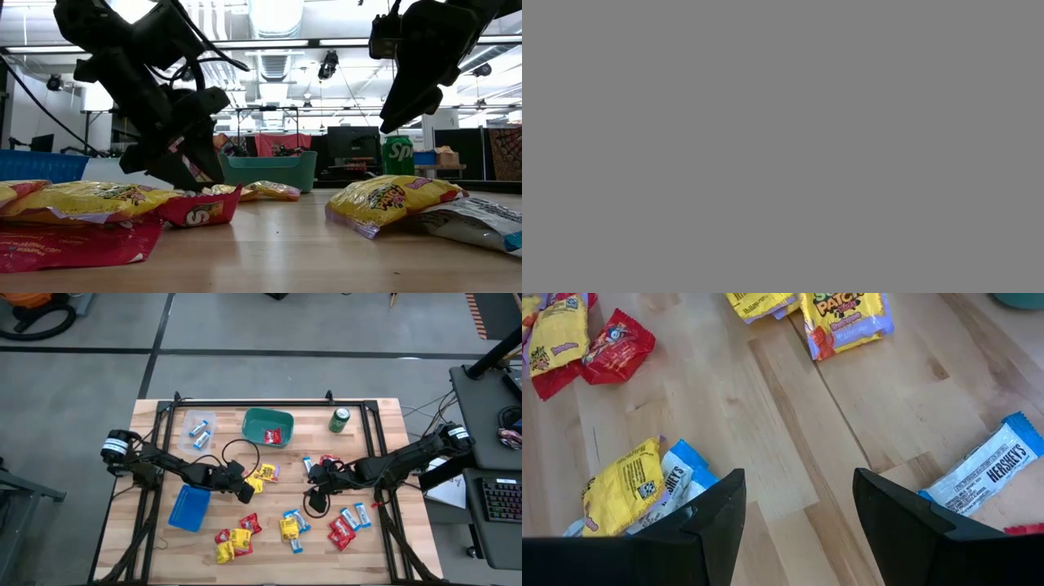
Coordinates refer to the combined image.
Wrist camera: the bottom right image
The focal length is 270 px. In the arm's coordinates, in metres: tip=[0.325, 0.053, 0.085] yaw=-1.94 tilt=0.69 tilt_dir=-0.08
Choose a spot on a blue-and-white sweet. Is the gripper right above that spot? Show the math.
Blue-and-white sweet: at (987, 467)
Where the gripper would land: (825, 498)
Gap right in the picture ≈ 0.105 m
Gap up in the picture ≈ 0.017 m
Picture right, in the arm's axes = (cos(yaw), sin(yaw)) = (cos(-1.94), sin(-1.94)) = (-0.361, -0.933)
Picture up, in the arm's axes = (-sin(yaw), cos(yaw)) = (0.933, -0.361)
Move = gap right × picture right + gap up × picture up = 0.105 × (-0.361, -0.933) + 0.017 × (0.933, -0.361) = (-0.022, -0.104) m
New position = tip + move = (0.325, 0.053) + (-0.022, -0.104) = (0.303, -0.051) m
Distance to move = √((-0.022)² + (-0.104)²) = 0.106 m
Lined up (within 0.02 m)? 0.106 ≥ 0.02, so no
